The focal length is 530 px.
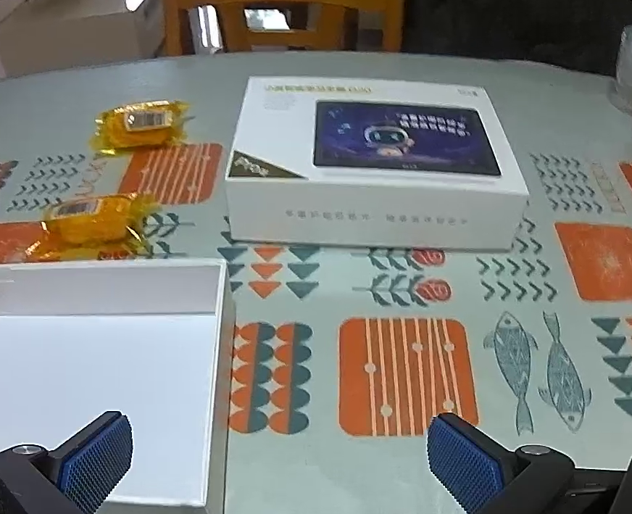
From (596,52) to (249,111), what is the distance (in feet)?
2.195

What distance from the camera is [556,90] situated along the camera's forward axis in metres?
0.699

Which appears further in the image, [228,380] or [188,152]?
[188,152]

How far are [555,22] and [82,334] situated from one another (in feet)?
2.789

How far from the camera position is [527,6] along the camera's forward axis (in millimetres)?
781

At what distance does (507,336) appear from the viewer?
40.9cm

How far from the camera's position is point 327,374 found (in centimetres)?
38.4

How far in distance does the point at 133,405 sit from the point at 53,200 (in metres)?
0.276

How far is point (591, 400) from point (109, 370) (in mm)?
368

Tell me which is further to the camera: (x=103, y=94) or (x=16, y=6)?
(x=16, y=6)

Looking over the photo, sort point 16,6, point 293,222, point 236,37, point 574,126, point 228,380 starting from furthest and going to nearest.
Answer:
point 16,6 > point 236,37 > point 574,126 > point 293,222 > point 228,380

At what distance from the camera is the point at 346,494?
32.2cm

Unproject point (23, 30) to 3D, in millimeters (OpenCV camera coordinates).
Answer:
(-1248, -1009, 1945)

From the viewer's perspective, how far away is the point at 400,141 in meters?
0.463

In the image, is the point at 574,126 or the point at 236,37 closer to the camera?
the point at 574,126

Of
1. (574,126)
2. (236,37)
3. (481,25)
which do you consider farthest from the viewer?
(236,37)

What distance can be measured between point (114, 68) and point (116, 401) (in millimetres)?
558

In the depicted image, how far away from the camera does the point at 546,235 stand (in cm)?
49.1

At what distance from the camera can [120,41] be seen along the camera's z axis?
6.704 ft

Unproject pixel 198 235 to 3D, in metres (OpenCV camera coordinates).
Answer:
(-0.107, -0.020, 0.482)

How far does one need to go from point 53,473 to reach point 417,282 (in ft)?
1.264

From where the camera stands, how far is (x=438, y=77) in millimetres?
701

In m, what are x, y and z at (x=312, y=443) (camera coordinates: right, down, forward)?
(-0.002, 0.125, 0.347)
